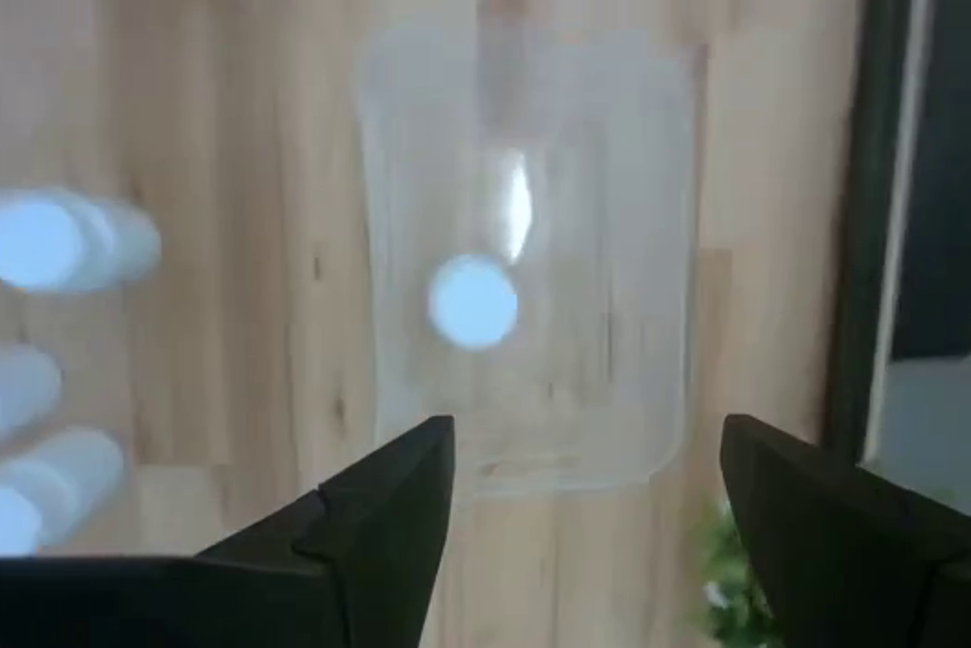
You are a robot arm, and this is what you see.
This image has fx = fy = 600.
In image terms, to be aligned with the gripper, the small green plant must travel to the left.
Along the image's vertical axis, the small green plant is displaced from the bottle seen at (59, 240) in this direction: down.
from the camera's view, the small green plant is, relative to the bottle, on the right.
